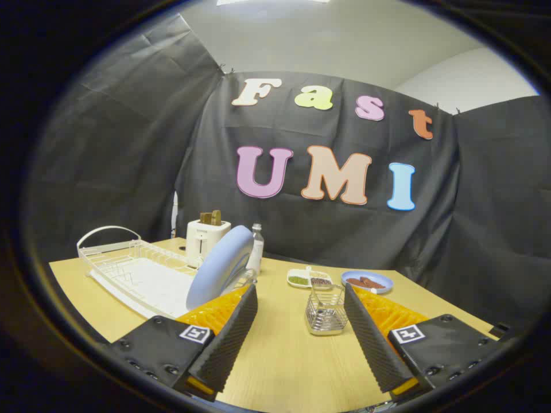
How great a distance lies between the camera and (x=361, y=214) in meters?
0.96

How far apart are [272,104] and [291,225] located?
0.86 meters

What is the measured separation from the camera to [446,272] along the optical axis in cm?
67.9

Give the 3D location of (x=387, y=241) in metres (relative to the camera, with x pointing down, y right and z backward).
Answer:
(0.225, 0.618, -0.894)

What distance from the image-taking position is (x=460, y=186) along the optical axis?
2.413ft

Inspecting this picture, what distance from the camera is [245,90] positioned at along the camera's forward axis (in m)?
1.02

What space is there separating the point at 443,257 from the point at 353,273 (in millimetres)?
680

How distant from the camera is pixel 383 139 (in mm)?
959

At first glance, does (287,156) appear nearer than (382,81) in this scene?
Yes

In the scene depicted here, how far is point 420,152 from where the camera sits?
90.0 cm

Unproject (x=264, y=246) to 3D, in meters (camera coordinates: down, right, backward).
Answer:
(0.254, -0.064, -1.032)

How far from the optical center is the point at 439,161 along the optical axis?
84.1cm

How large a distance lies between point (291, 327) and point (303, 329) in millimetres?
25

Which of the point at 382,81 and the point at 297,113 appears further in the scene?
the point at 382,81

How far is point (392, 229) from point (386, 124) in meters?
0.79

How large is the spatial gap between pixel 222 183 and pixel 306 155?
0.49 metres

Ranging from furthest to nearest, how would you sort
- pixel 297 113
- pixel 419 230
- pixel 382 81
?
pixel 382 81
pixel 297 113
pixel 419 230

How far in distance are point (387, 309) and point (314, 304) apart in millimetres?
330

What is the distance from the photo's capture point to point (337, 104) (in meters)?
1.00

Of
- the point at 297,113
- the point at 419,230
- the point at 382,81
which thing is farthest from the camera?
the point at 382,81

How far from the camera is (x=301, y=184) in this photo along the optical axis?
3.294ft

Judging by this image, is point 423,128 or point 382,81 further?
point 382,81

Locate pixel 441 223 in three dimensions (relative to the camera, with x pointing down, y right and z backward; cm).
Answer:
(10.8, 98.7, -80.5)
